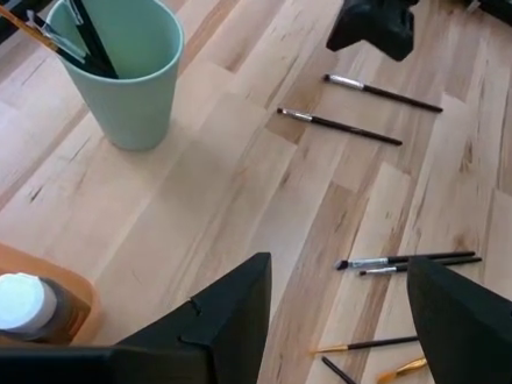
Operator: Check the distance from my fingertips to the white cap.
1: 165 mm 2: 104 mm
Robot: 1
